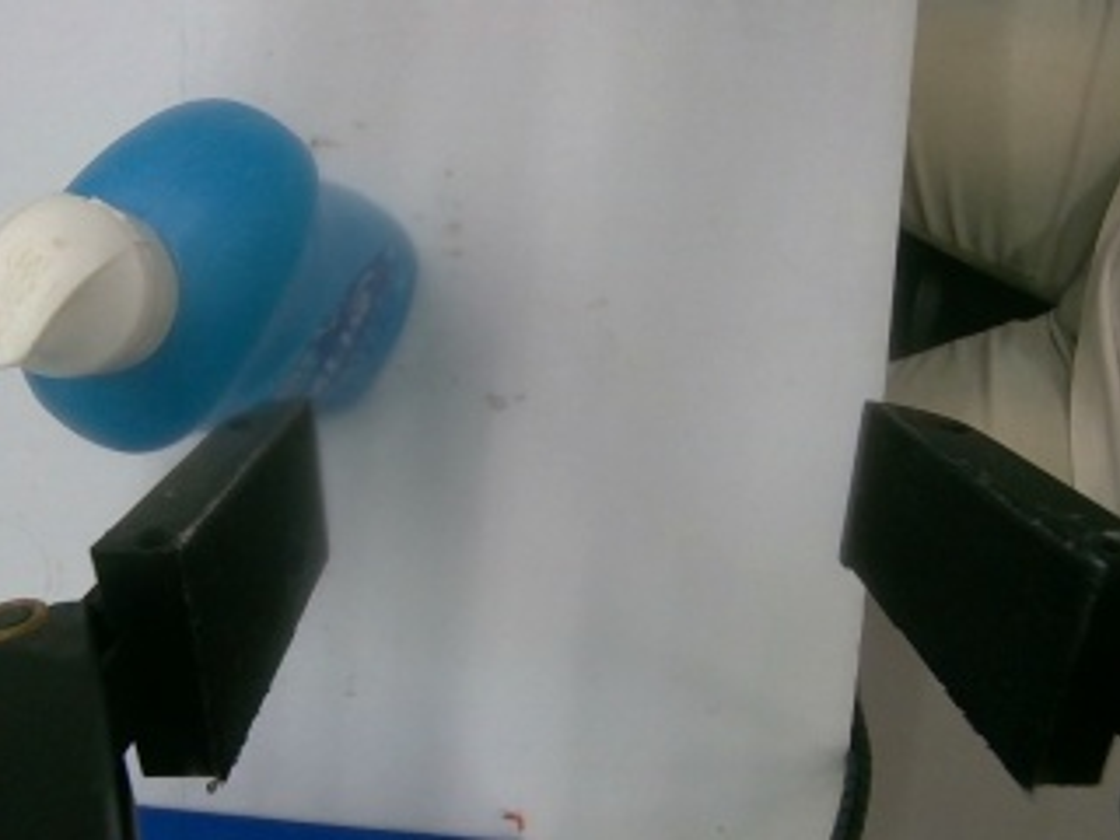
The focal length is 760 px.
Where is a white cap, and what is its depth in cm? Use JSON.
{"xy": [64, 309], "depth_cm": 12.5}
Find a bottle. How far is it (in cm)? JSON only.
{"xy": [187, 292], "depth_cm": 15.0}
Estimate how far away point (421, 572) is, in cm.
32.9
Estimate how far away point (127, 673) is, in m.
0.071
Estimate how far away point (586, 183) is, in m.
0.312
